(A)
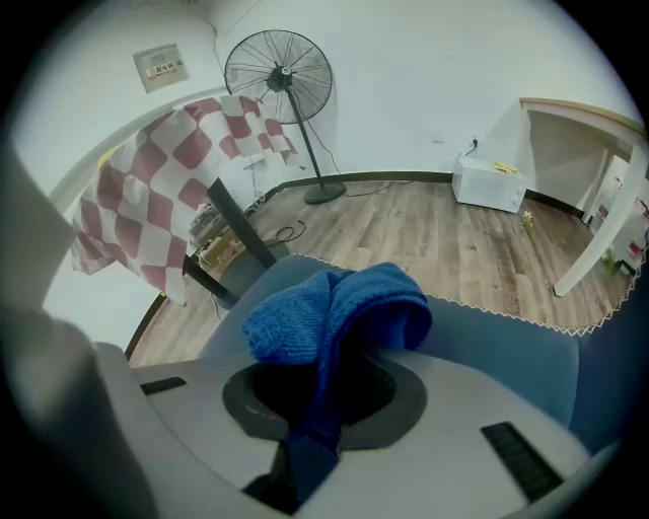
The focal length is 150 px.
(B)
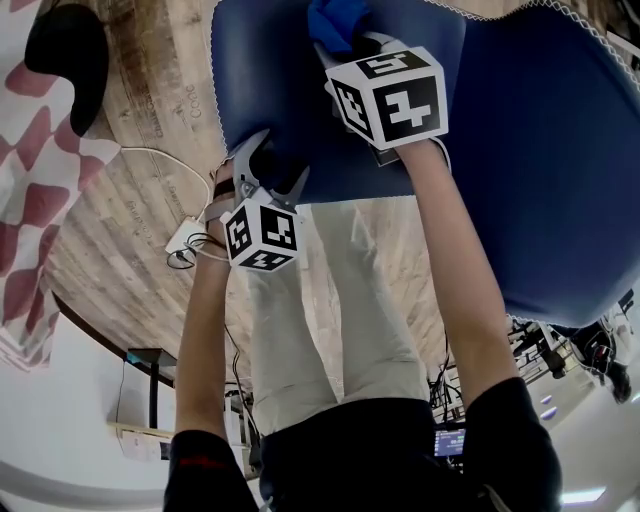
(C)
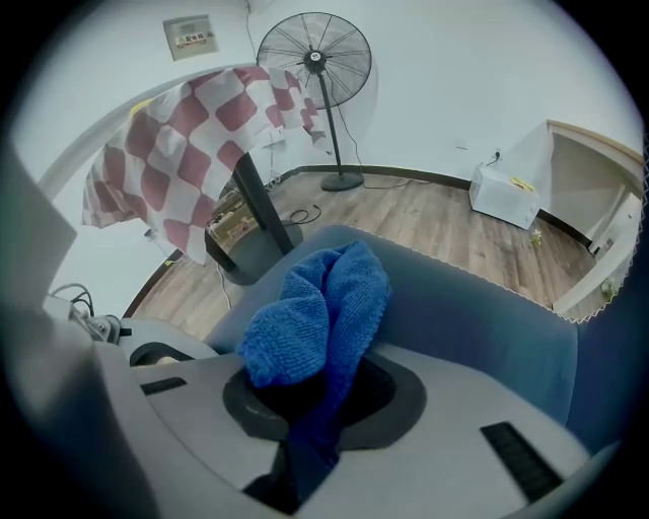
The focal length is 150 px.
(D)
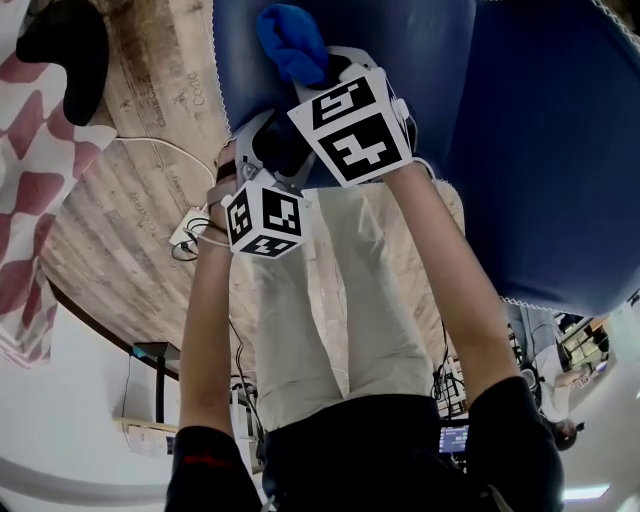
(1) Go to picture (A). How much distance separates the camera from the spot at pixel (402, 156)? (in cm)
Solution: approximately 106.3 cm
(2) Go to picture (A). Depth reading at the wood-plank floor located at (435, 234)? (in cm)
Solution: approximately 70.8 cm
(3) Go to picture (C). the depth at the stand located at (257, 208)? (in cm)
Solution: approximately 62.4 cm
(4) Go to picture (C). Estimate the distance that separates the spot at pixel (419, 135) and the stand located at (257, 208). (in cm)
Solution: approximately 131.9 cm
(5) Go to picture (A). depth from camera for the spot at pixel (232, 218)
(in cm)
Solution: approximately 56.6 cm
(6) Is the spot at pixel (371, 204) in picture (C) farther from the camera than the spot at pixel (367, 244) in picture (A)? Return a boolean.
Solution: true
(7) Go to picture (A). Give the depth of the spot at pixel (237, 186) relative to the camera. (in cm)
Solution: approximately 149.2 cm
